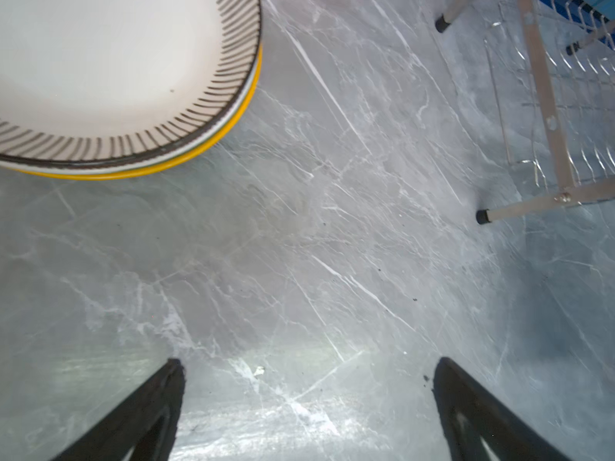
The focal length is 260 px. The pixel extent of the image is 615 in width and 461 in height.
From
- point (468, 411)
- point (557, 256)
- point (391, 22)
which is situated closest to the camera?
point (468, 411)

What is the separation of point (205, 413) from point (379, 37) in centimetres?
36.3

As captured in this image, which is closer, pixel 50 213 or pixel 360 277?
pixel 50 213

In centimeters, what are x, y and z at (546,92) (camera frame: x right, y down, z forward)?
(22.3, -12.1, 23.4)

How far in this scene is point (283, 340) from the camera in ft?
0.67

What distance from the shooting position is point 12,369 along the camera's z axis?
0.15 meters

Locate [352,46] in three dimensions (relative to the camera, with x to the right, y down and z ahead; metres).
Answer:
(0.047, -0.178, 0.263)

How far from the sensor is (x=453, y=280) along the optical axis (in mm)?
275

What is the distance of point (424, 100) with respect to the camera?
11.48 inches

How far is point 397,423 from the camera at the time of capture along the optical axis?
9.09 inches

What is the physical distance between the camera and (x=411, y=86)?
0.29m

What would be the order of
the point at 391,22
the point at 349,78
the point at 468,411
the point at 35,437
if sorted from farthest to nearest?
the point at 391,22
the point at 349,78
the point at 35,437
the point at 468,411

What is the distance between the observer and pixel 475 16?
346 millimetres

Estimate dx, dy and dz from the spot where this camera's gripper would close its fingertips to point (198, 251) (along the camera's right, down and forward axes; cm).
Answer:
(-8.1, -3.5, 9.4)

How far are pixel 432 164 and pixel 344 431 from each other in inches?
10.16

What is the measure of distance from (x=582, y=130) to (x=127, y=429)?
2.108 feet

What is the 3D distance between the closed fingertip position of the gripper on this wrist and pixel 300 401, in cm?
13.2

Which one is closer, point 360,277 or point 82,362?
point 82,362

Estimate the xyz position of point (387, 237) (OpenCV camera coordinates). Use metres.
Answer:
(0.078, 0.007, 0.251)

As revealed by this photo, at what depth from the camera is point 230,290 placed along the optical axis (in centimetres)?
19.4

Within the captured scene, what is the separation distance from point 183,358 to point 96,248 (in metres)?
0.09

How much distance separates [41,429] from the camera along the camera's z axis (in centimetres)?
15.1

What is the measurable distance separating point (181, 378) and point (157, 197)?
13.1 centimetres

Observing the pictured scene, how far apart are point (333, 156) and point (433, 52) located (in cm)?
20.1

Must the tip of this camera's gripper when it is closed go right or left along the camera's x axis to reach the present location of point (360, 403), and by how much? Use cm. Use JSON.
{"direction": "right", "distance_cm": 4.3}

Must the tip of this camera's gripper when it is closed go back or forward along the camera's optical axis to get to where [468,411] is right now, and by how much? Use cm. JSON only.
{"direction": "back", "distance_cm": 1.8}
